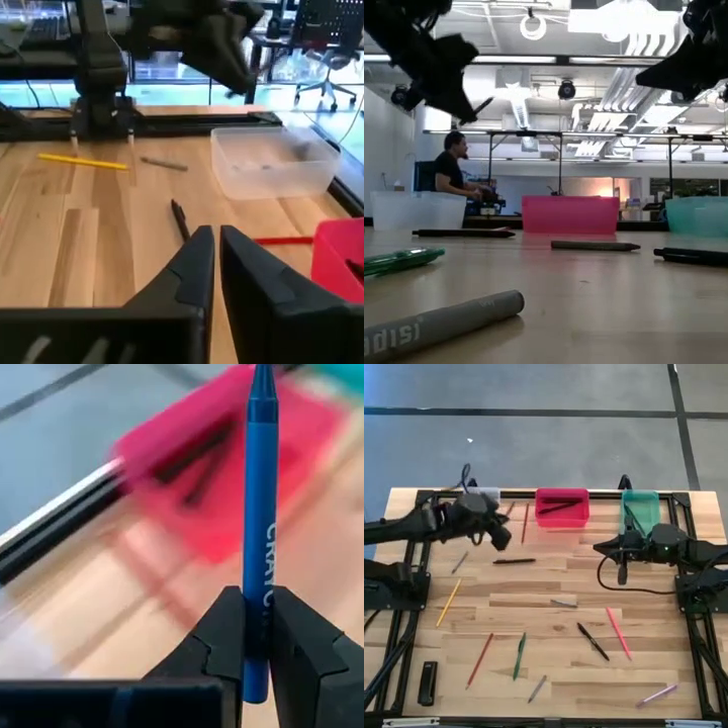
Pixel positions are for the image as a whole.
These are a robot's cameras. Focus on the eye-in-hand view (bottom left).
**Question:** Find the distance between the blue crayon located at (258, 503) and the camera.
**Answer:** Roughly 8.7 cm from the viewpoint.

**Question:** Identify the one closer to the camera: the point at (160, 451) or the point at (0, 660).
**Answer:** Looks like the point at (0, 660).

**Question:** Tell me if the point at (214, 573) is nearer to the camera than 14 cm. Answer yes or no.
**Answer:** No.

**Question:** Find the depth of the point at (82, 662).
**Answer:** Approximately 29.2 cm.

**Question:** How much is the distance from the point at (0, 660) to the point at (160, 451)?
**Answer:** About 21.9 cm apart.

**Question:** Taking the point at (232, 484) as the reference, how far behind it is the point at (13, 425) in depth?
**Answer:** Just about 132.3 cm.

